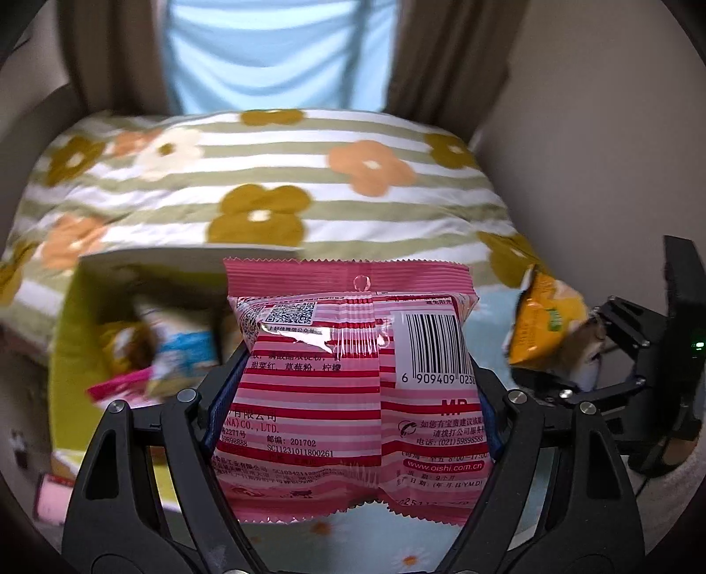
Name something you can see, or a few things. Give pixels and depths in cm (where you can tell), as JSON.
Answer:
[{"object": "pink striped snack bag", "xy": [348, 318], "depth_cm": 7.6}, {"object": "wall", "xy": [595, 154]}]

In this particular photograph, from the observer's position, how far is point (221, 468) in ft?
0.168

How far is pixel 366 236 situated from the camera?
0.697 meters

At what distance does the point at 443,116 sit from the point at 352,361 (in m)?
1.409

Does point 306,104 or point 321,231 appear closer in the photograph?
point 321,231

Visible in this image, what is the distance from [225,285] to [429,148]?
95.2cm

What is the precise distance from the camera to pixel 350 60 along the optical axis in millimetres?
1016

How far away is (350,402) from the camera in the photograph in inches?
2.43

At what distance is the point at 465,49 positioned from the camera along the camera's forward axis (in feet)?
2.699

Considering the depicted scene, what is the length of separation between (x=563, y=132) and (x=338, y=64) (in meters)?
1.022

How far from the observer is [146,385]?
0.708ft

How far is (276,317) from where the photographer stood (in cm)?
7.6

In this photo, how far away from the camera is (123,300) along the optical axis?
11.48 inches

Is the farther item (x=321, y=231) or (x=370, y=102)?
(x=370, y=102)

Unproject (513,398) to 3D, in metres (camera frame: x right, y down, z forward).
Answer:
(0.051, 0.040, 0.068)

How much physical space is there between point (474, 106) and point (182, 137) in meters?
1.264

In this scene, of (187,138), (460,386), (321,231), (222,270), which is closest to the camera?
(460,386)

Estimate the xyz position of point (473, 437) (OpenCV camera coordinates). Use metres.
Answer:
(0.034, 0.048, 0.061)
